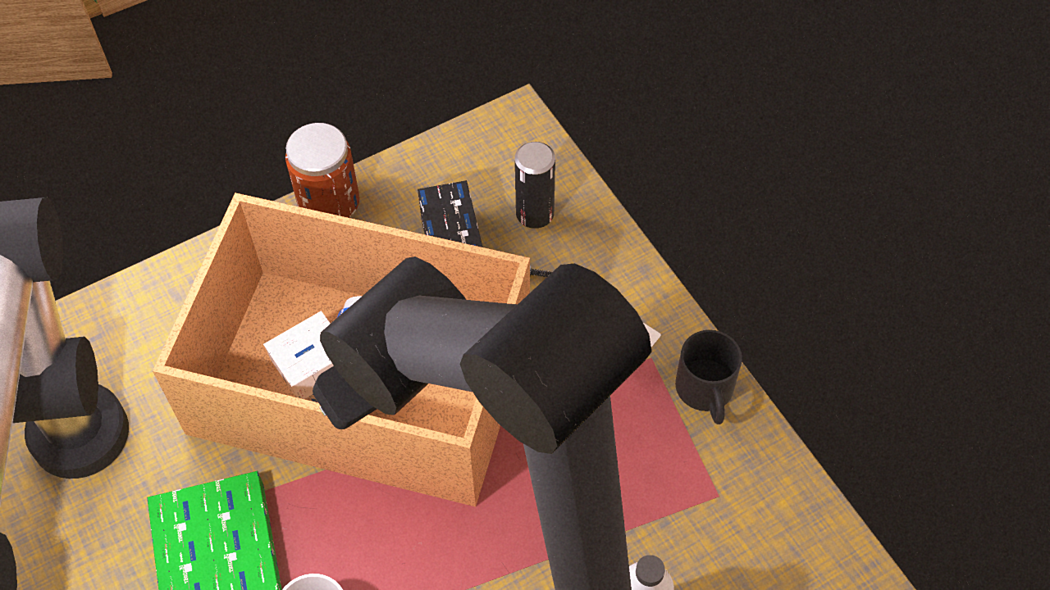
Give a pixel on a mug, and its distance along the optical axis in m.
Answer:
(708,365), 1.741 m

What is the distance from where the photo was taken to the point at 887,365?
269.3 cm

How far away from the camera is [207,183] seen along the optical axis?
9.639 ft

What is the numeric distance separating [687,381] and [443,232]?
0.373 metres

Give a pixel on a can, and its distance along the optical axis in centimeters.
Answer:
(535, 184), 176.6 centimeters

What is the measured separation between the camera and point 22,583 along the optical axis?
1601 millimetres

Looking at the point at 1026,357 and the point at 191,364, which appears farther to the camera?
the point at 1026,357

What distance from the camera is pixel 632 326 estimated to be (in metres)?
0.888

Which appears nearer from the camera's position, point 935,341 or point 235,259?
point 235,259

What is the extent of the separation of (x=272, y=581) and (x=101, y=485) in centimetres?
27.4

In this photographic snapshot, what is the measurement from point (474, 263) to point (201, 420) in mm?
384

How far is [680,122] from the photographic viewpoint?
301.6cm

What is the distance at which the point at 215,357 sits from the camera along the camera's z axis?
171.4 centimetres

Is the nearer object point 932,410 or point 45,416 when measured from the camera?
point 45,416

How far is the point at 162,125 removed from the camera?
3021 millimetres

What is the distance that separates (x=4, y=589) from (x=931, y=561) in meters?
1.713

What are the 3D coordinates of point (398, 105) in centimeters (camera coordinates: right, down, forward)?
(-28.6, -42.8, 304.7)

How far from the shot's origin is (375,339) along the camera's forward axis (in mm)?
1038

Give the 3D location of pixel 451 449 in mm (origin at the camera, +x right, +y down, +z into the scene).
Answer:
(-82, 174, 1517)
